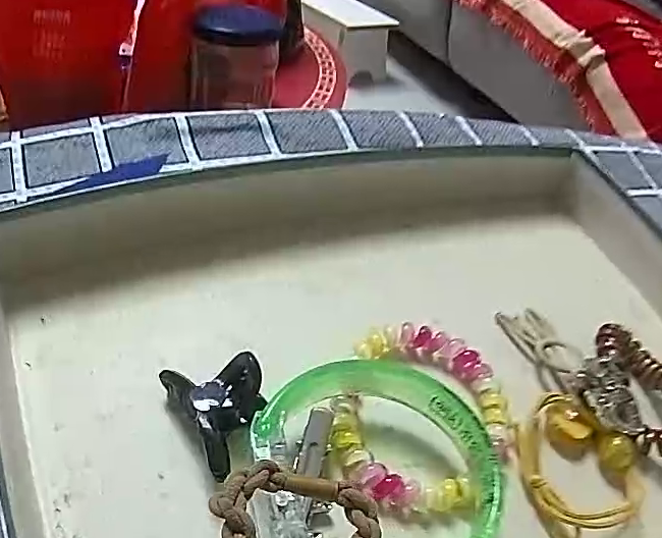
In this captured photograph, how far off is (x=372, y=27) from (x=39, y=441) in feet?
5.235

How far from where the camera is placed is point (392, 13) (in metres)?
1.704

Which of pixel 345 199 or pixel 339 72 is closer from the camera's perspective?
pixel 345 199

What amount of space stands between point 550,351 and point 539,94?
1.156m

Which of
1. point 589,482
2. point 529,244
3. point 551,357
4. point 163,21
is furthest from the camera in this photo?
point 163,21

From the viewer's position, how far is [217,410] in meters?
0.179

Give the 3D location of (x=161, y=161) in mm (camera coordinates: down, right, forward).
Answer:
(-55, -82, 302)

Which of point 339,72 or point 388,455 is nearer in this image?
point 388,455

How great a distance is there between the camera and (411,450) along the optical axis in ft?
0.645

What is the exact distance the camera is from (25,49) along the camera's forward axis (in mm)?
548

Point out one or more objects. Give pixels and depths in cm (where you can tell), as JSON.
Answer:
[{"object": "yellow cord tie", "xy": [573, 502]}, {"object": "cream tray", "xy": [237, 258], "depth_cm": 25.1}, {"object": "green bangle", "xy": [461, 533]}]

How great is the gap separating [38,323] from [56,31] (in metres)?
0.441

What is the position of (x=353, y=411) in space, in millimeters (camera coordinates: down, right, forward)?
(45, 8, 197)

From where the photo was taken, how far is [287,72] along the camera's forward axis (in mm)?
857

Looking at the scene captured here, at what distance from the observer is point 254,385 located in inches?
7.45

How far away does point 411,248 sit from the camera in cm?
27.6

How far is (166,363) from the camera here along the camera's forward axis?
207 millimetres

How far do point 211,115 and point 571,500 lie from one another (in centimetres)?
25.5
